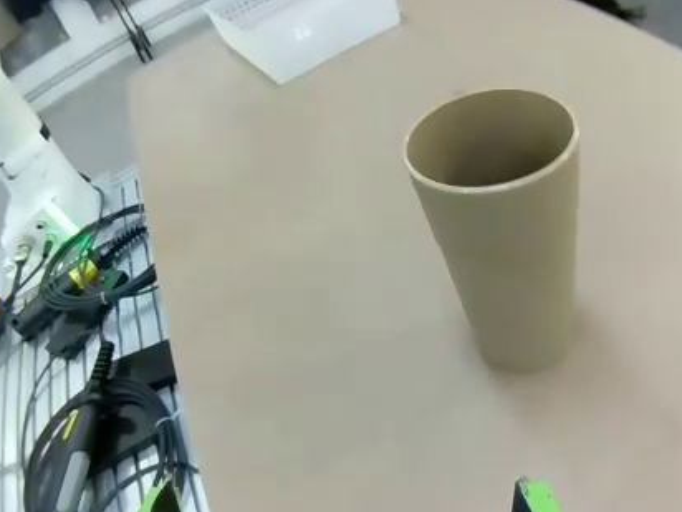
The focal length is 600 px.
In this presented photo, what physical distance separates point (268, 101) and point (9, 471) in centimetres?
57.4

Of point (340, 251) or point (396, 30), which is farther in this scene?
point (396, 30)

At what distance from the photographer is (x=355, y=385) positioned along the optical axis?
399mm

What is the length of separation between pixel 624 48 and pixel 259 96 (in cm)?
45.1

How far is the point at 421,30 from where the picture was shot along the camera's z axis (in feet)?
2.445

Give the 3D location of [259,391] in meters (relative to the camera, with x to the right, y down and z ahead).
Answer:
(-0.059, 0.097, 0.421)

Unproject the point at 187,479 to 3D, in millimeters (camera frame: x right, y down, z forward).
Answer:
(-154, 220, 556)

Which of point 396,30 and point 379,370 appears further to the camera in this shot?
point 396,30

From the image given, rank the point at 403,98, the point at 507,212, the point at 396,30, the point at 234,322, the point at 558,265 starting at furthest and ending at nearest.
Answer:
the point at 396,30 → the point at 403,98 → the point at 234,322 → the point at 558,265 → the point at 507,212

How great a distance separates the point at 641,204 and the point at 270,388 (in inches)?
12.32

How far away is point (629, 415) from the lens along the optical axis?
1.038ft

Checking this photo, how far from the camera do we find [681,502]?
0.268 m

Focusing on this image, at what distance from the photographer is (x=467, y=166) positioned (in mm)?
323

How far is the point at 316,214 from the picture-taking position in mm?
542

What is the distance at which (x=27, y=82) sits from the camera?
3681mm

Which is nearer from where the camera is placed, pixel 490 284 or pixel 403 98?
pixel 490 284

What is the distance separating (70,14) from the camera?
354.4 cm

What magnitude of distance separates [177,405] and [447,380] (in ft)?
1.186

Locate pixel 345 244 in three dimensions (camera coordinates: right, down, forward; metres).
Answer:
(0.003, -0.010, 0.501)

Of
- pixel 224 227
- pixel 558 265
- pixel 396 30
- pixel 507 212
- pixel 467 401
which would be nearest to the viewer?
pixel 507 212

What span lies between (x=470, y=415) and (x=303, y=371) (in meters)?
0.127

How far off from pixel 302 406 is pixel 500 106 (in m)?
0.233

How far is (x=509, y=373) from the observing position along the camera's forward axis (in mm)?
365
